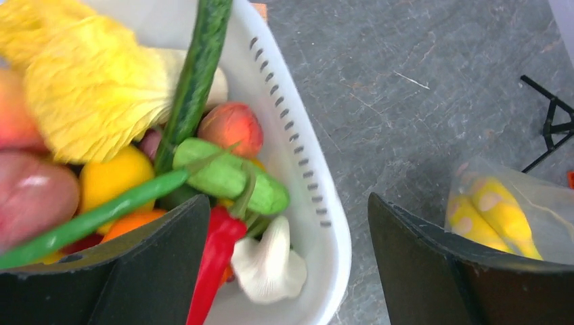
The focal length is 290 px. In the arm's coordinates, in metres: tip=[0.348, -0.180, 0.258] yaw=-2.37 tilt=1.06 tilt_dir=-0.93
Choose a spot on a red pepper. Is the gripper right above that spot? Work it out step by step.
Red pepper: pixel (228, 227)
Where the gripper would land: (256, 204)
Gap right in the picture ≈ -0.026 m
Gap up in the picture ≈ -0.019 m
Picture right, in the arm's axes = (cos(yaw), sin(yaw)) = (cos(-2.37), sin(-2.37)) = (-0.717, -0.697)
Picture up, in the arm's axes = (-sin(yaw), cos(yaw)) = (0.697, -0.717)
Move = gap right * picture right + gap up * picture up = -0.026 * (-0.717, -0.697) + (-0.019) * (0.697, -0.717) = (0.005, 0.032) m
Target = tip + move = (0.348, -0.180) + (0.005, 0.032) = (0.353, -0.148) m
Distance to move = sqrt(0.005^2 + 0.032^2) = 0.032 m
Lined up (within 0.02 m)? 0.032 >= 0.02, so no
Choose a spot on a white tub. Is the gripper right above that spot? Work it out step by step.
White tub: pixel (160, 18)
Where the gripper would land: (256, 204)
Gap right in the picture ≈ -0.094 m
Gap up in the picture ≈ 0.172 m
Picture right, in the arm's axes = (cos(yaw), sin(yaw)) = (cos(-2.37), sin(-2.37)) = (-0.717, -0.697)
Picture up, in the arm's axes = (-sin(yaw), cos(yaw)) = (0.697, -0.717)
Move = gap right * picture right + gap up * picture up = -0.094 * (-0.717, -0.697) + 0.172 * (0.697, -0.717) = (0.187, -0.058) m
Target = tip + move = (0.348, -0.180) + (0.187, -0.058) = (0.535, -0.238) m
Distance to move = sqrt(0.187^2 + (-0.058)^2) = 0.196 m
Lined up (within 0.02 m)? 0.196 >= 0.02, so no
